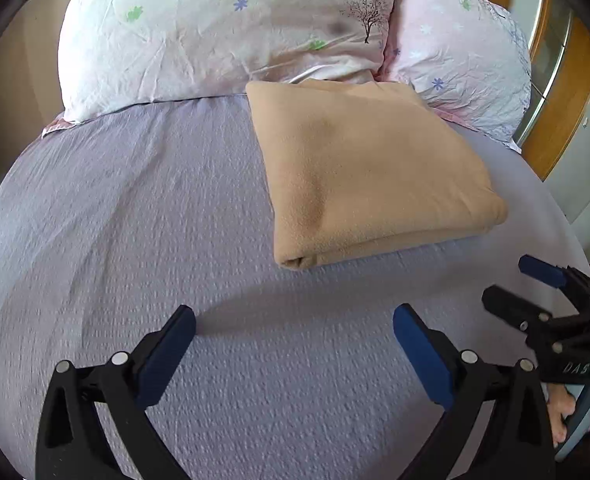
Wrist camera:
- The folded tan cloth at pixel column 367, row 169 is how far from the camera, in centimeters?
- It's roughly 18.9 centimetres from the lens.
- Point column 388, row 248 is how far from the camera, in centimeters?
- It's roughly 18.4 centimetres from the lens.
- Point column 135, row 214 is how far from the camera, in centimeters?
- It's roughly 17.7 centimetres from the lens.
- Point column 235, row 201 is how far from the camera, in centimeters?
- It's roughly 19.7 centimetres from the lens.
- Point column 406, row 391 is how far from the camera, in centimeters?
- It's roughly 12.3 centimetres from the lens.
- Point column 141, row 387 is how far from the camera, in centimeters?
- It's roughly 5.8 centimetres from the lens.
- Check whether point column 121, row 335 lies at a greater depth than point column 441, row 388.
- yep
